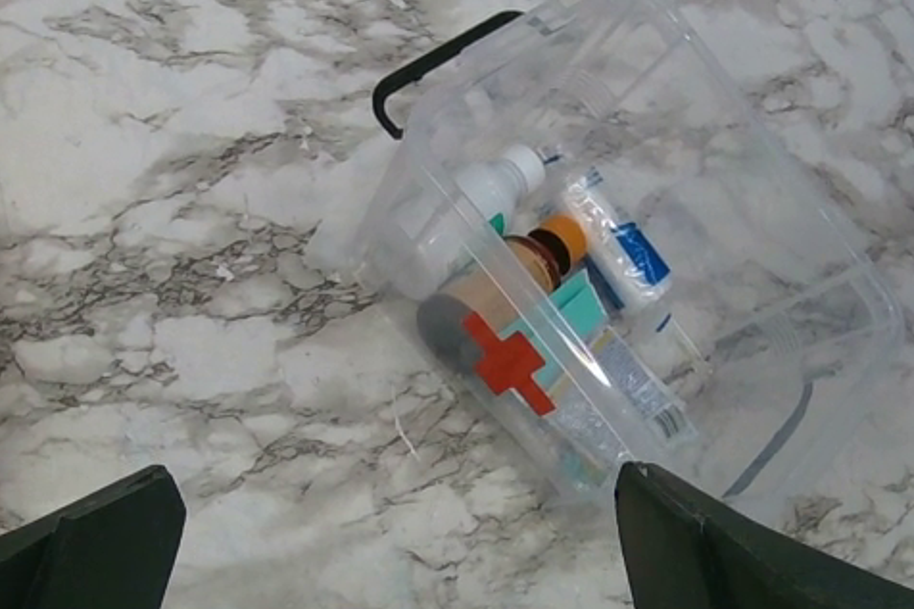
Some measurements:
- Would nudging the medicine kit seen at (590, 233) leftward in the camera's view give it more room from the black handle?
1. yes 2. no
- 2
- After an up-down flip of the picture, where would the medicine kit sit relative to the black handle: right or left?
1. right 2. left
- 1
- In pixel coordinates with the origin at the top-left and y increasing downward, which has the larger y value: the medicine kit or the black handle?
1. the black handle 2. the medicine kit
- 2
